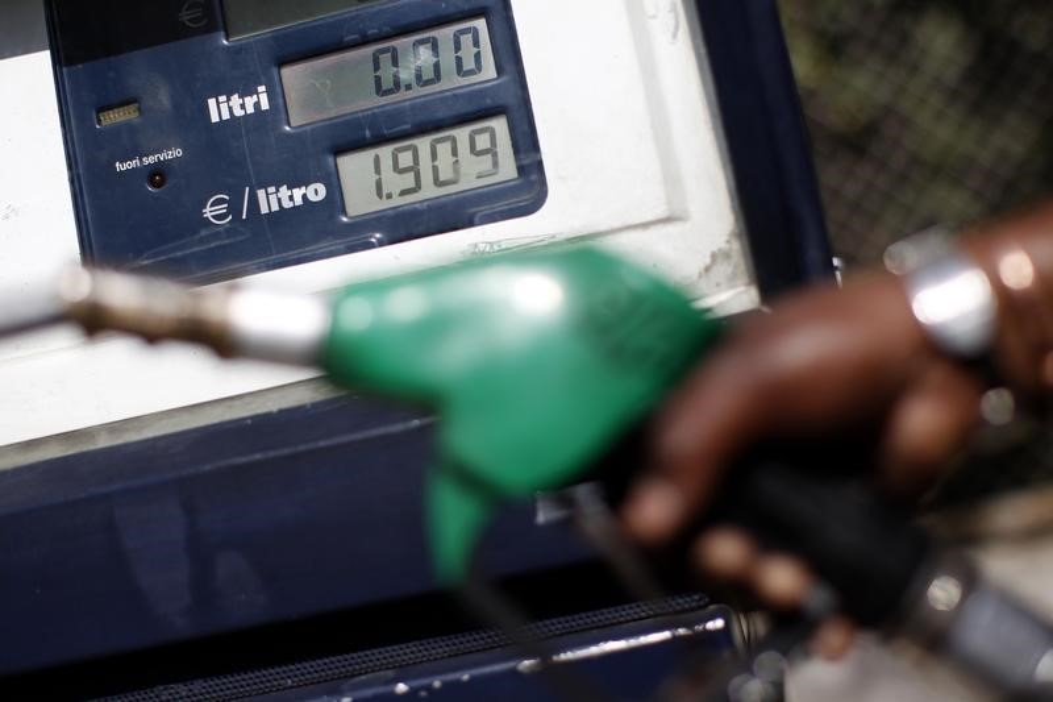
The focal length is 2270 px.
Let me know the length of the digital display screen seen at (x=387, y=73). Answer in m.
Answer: close to 0.115 m
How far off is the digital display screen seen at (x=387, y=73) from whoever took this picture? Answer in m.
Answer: Close to 1.251 m.
